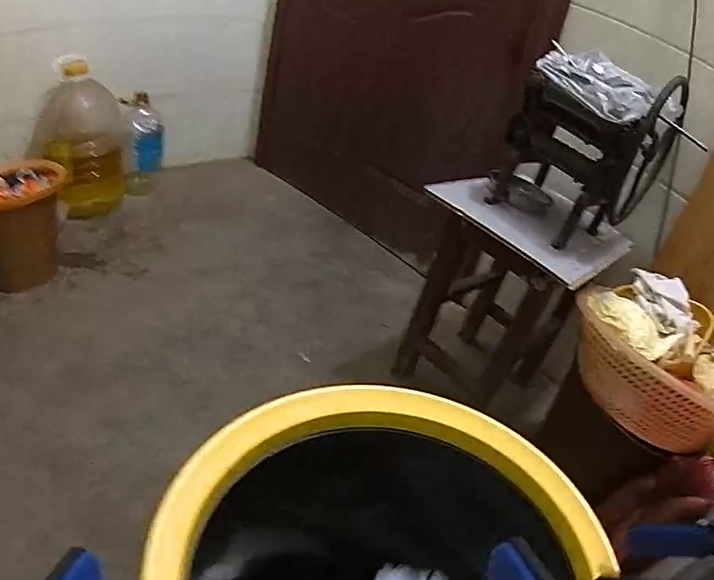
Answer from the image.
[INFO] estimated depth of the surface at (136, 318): 107.6 cm
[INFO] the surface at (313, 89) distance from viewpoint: 168.2 cm
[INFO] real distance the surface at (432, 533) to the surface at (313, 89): 160.6 cm
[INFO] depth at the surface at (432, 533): 35.9 cm
